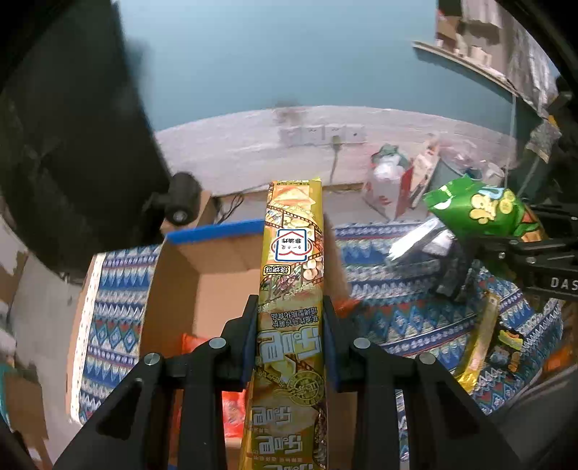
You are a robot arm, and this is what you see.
How far away from the viewer does the point at (101, 239) sit? -> The scene depth at the point at (101, 239) is 47.0 cm.
Does the point at (294, 363) lie farther from the camera than the point at (178, 73)? -> no
which one is more distant the point at (314, 360) or the point at (109, 167) -> Measured from the camera, the farther of the point at (314, 360) and the point at (109, 167) is the point at (109, 167).
The point at (315, 55) — depth? -> The distance between the camera and the point at (315, 55) comes out to 52.7 cm.
If you measured straight from the point at (294, 363) to the point at (101, 239) with a ruler, what would you get? -> Between the point at (294, 363) and the point at (101, 239), the distance is 66.2 cm.
For this image, determine the depth of the point at (387, 162). -> The range from the camera to the point at (387, 162) is 73.0 cm.
